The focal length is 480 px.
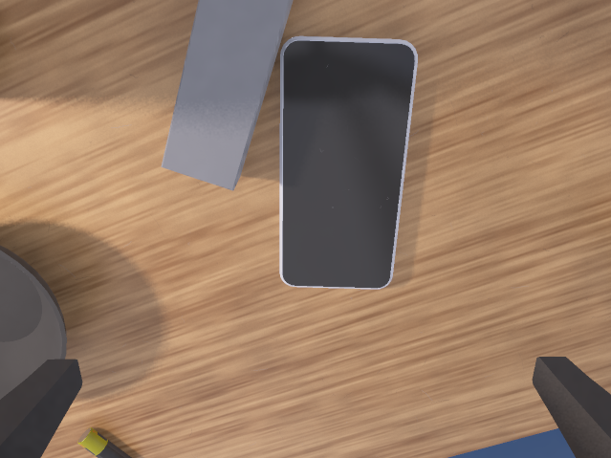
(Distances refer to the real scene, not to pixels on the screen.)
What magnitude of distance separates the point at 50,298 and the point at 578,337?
0.359 meters

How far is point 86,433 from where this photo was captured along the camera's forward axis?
1.246 feet

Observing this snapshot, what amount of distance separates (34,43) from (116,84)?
0.153 ft

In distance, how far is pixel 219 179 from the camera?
0.269m

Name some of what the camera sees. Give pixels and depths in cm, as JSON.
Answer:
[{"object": "battery", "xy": [107, 452], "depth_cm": 38.1}, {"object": "bowl", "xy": [7, 321], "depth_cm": 34.1}, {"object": "phone", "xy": [342, 158], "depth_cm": 28.3}, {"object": "block", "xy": [226, 77], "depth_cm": 24.7}]

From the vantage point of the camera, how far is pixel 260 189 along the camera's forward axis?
0.301 metres

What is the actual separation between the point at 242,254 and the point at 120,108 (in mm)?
116

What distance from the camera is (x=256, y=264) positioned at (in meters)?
0.323

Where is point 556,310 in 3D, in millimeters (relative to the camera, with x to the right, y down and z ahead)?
(176, 57, 333)

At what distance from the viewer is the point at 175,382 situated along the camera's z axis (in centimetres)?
36.6

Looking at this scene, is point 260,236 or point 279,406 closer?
point 260,236

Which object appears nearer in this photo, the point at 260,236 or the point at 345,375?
the point at 260,236

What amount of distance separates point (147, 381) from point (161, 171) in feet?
0.556

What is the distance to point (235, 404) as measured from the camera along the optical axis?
37.4 cm

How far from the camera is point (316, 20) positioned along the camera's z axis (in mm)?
261

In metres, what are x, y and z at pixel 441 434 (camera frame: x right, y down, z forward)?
(0.110, 0.167, 0.383)

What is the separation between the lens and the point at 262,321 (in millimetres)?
341
